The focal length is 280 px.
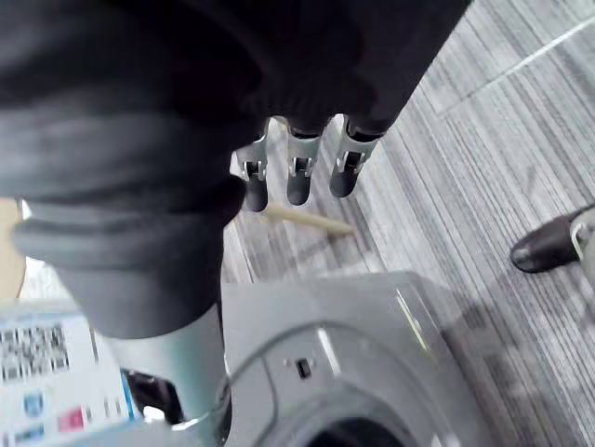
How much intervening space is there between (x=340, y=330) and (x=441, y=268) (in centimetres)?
33.4

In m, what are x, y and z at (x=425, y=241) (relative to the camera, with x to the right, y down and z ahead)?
(0.280, 0.014, 0.582)

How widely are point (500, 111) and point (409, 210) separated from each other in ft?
0.764

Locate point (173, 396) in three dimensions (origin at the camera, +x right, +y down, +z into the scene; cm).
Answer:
(-3.1, 4.2, 7.4)

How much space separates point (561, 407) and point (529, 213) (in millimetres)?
319

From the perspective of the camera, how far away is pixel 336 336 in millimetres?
325

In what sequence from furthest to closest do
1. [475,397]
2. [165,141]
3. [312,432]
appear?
1. [475,397]
2. [312,432]
3. [165,141]

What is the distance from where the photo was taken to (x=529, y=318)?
0.474 metres

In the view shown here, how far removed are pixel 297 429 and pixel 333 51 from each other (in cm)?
27.2

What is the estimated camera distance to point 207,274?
0.067 metres

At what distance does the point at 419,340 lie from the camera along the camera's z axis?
1.549 ft

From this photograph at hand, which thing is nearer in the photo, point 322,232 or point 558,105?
point 558,105

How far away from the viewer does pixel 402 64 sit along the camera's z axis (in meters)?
0.066

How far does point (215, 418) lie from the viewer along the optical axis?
84mm

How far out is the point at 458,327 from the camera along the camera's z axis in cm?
54.0

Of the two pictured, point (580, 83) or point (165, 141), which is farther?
point (580, 83)

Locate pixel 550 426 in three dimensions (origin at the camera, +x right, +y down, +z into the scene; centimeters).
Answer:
(43.0, 31.5, 44.9)

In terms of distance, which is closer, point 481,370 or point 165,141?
point 165,141

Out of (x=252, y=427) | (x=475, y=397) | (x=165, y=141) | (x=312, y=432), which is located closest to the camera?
(x=165, y=141)

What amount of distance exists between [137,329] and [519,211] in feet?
1.993

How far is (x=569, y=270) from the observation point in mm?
444

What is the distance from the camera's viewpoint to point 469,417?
465 millimetres

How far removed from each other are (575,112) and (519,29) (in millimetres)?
181
